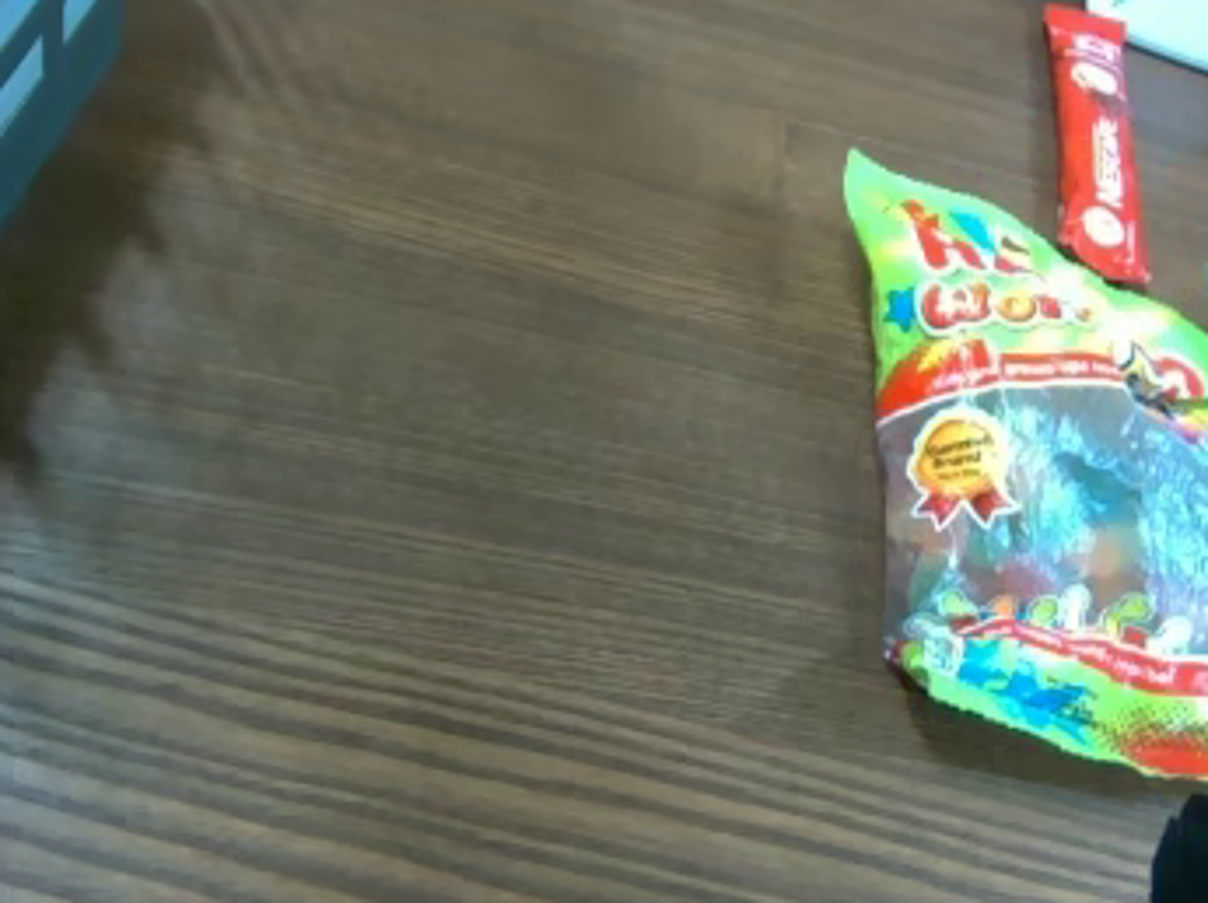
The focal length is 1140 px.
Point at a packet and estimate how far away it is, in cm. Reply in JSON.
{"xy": [1101, 617], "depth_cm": 27.0}
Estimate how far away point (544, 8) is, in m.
0.39
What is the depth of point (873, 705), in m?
0.27
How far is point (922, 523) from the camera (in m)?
0.28
